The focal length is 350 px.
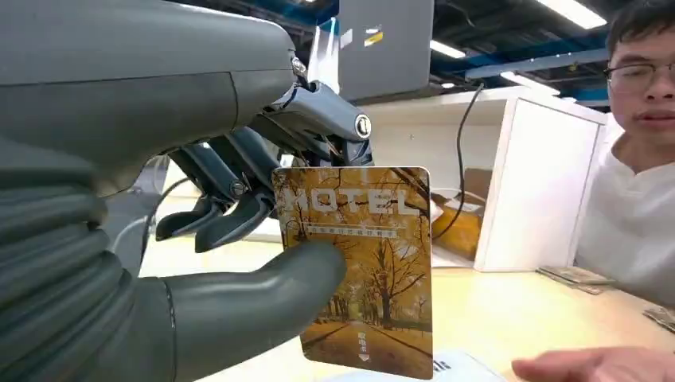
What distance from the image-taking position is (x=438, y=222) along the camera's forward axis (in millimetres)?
572

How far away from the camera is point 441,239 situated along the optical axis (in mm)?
561

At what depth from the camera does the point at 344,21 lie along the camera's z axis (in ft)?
2.445

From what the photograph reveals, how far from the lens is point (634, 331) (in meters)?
0.340
